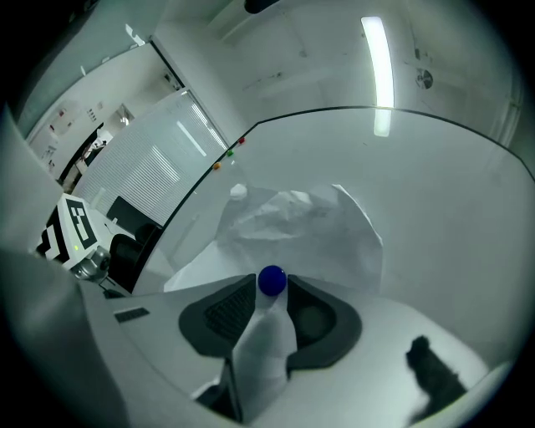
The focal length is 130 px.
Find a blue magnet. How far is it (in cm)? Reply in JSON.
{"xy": [272, 281], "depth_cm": 10.9}
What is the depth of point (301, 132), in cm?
29.4
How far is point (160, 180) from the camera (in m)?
1.159
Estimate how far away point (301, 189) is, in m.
0.180
